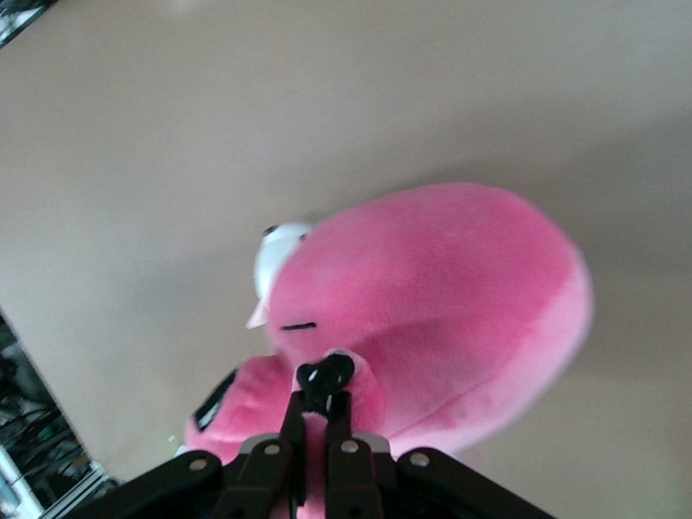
Range to the toy at (433, 293)? 22.7 centimetres
camera to the spot at pixel (190, 295) distance pls 81.4 centimetres
If I'm looking through this camera, how far away is the spot at pixel (223, 367)? 86.2 centimetres
Looking at this photo, what's the depth of the spot at pixel (96, 205)? 84.1 centimetres
Tell me how far into the scene the spot at pixel (184, 191) sits, measured from the camera. 70.8 centimetres
In terms of depth, which comes first from the camera: the spot at pixel (540, 372) or the spot at pixel (616, 289)? the spot at pixel (540, 372)
